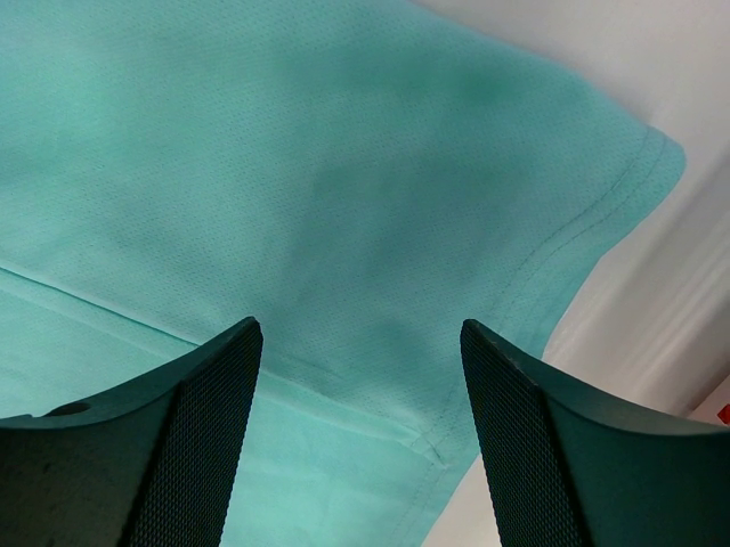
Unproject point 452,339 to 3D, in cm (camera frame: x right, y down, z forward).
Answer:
(3.3, 2.6, 17.3)

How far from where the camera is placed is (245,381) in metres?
0.130

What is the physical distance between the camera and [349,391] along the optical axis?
18.2 cm

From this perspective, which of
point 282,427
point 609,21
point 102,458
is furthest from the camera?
point 282,427

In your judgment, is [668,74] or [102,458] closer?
[102,458]

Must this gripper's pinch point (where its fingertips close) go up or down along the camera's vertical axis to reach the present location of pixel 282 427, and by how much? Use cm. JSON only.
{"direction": "down", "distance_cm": 4.9}

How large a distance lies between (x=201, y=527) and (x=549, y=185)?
0.468 ft

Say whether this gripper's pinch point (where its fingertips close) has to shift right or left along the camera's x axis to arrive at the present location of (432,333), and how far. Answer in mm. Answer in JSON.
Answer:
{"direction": "right", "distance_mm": 28}

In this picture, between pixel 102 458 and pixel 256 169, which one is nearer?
pixel 102 458

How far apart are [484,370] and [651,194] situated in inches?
3.43

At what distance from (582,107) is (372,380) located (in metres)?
0.123

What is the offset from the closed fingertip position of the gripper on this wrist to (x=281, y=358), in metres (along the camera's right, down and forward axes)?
(-0.031, 0.016, 0.029)

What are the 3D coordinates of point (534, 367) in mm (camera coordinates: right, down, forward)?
(37, 21, 99)

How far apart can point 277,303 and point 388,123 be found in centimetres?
7.7

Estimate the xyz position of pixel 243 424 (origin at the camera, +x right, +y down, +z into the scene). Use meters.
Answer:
(-0.035, 0.044, 0.128)

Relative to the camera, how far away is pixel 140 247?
0.163 metres

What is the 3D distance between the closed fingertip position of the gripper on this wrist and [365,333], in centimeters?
2.4

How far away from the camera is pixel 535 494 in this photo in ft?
0.274

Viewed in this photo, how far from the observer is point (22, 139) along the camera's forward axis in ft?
0.491

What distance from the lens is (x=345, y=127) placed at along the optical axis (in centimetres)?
14.8

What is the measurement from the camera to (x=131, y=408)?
7.4 centimetres

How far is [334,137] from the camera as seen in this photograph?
0.149m

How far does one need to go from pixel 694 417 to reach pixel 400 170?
0.157 m

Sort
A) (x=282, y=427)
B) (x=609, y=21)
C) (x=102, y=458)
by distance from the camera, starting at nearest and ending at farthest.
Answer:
(x=102, y=458)
(x=609, y=21)
(x=282, y=427)

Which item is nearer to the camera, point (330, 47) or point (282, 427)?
point (330, 47)

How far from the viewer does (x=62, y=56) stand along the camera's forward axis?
14.0 centimetres

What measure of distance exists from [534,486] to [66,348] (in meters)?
0.180
